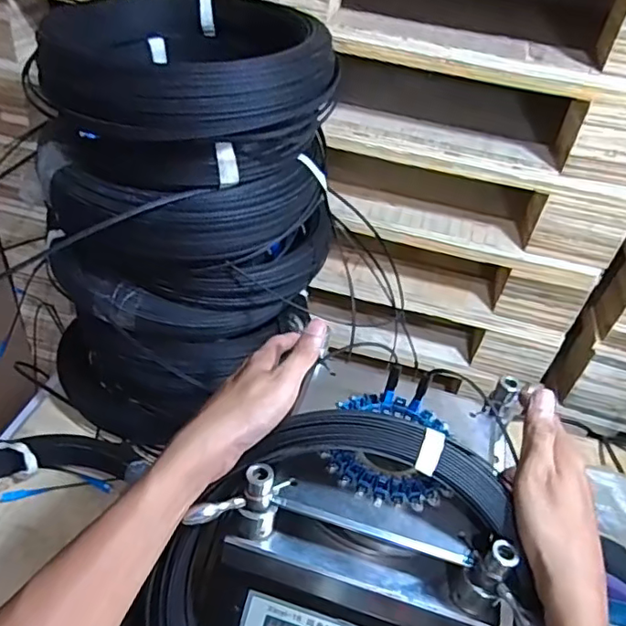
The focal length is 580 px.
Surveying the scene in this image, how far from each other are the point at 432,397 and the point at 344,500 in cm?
14.7

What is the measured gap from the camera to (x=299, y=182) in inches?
26.64

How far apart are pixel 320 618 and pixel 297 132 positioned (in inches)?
18.94

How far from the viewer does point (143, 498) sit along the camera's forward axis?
341 mm

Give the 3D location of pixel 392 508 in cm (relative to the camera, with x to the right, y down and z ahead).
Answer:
(6.0, 14.9, 42.4)

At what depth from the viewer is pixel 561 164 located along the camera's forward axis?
0.821m

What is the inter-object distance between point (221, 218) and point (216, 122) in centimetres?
10.4

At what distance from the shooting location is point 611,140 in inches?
30.89

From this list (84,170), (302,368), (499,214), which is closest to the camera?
(302,368)

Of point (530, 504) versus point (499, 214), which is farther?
point (499, 214)

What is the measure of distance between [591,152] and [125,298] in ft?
2.008

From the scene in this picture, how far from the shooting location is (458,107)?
997 mm

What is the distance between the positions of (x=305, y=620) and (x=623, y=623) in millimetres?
358

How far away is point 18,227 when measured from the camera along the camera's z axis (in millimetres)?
1124

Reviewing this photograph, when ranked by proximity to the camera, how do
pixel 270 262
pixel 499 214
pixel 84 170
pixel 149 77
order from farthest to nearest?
1. pixel 499 214
2. pixel 270 262
3. pixel 84 170
4. pixel 149 77

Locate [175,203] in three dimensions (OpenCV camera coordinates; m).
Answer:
(-0.140, -0.107, 0.600)

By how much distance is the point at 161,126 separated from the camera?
0.536m

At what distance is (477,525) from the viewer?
0.425 m

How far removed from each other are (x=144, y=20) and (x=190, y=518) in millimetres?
624

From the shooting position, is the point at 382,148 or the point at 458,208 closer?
the point at 382,148

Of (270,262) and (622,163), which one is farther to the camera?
(622,163)

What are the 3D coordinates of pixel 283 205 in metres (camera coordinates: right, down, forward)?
(-0.034, -0.115, 0.661)

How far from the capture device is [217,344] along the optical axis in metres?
0.711
